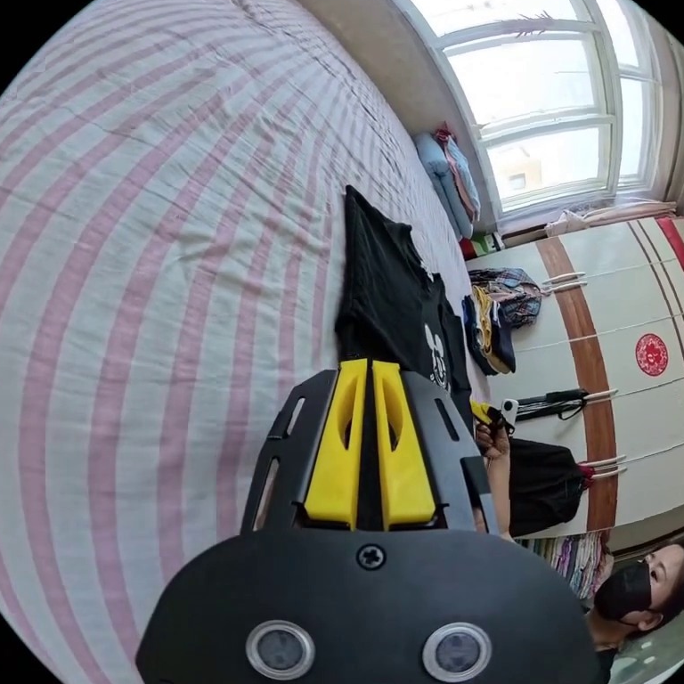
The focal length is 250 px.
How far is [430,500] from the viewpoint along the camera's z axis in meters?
0.06

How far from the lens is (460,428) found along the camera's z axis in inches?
3.10

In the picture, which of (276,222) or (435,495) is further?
(276,222)

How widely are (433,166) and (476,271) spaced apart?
3.318ft

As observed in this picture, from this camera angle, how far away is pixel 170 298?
12.2 centimetres

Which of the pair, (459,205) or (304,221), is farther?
(459,205)

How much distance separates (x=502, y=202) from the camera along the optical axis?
6.515 ft

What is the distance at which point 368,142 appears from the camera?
0.48 meters

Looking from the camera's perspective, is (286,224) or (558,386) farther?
(558,386)

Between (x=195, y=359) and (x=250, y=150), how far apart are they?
0.658ft

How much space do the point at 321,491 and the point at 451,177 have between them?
61.58 inches

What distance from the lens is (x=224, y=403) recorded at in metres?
0.14

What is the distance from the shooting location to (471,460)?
0.07m

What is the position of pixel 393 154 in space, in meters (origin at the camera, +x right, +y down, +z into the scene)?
(0.137, -0.551, 0.612)

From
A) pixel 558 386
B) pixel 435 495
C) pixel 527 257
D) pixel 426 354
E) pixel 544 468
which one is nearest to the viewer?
pixel 435 495

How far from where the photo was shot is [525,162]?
1.51 metres

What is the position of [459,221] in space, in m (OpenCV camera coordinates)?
(0.722, -0.778, 1.386)

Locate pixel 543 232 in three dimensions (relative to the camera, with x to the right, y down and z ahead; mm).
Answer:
(1865, -1089, 1765)

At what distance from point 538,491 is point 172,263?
6.389ft

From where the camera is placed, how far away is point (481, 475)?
6.3 centimetres

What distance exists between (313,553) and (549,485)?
6.201 feet

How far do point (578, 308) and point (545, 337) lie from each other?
38.4cm

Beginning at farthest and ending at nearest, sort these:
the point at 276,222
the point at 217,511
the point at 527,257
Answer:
the point at 527,257 > the point at 276,222 > the point at 217,511
